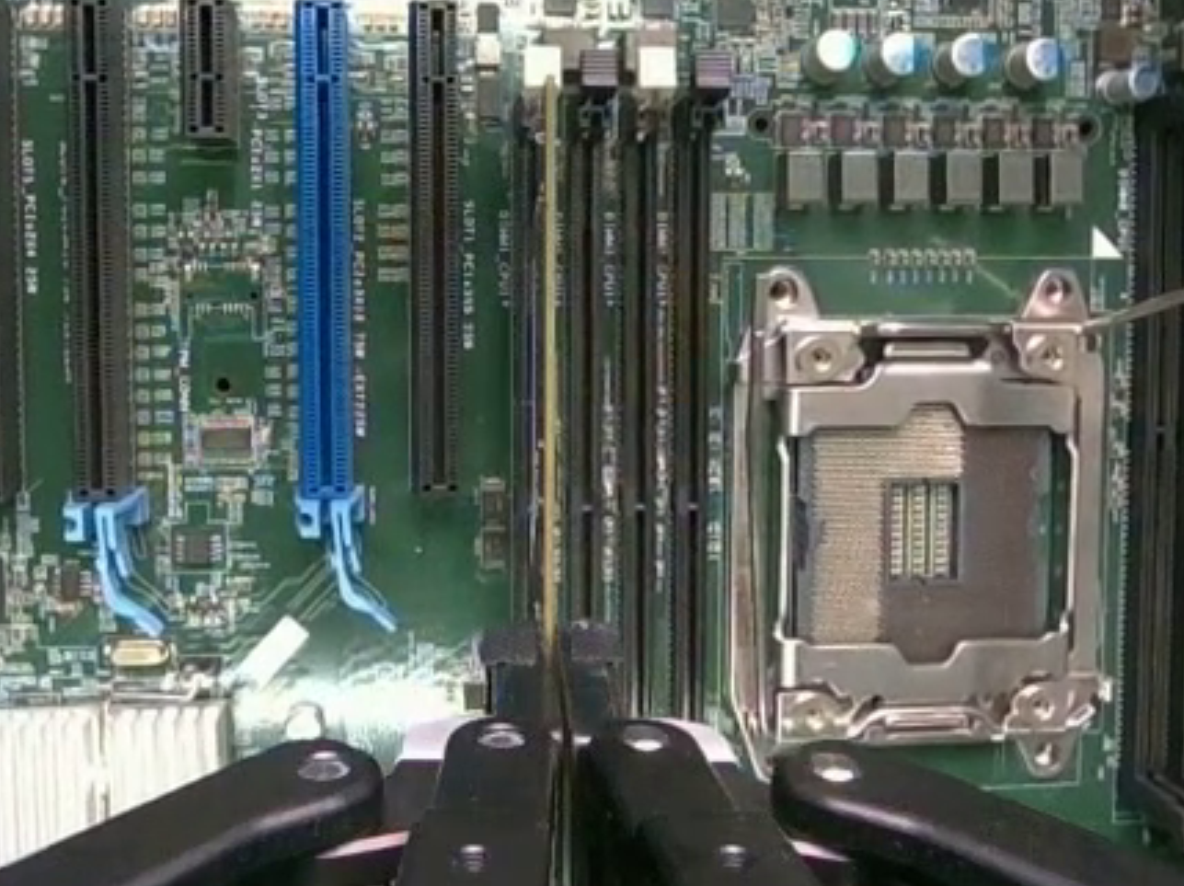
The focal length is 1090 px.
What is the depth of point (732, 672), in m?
0.212
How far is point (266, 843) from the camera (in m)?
0.090
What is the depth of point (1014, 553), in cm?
21.4
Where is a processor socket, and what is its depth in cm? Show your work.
Position in the image: (917, 534)
Edge pixels: (913, 741), (922, 321)
Size in pixels = √((922 − 913)² + (741 − 321)²) = 420 px
True size ≈ 8.2 cm
Depth = focal length × true size / size in pixels = 1090 × 8.2 / 420 = 21.3 cm
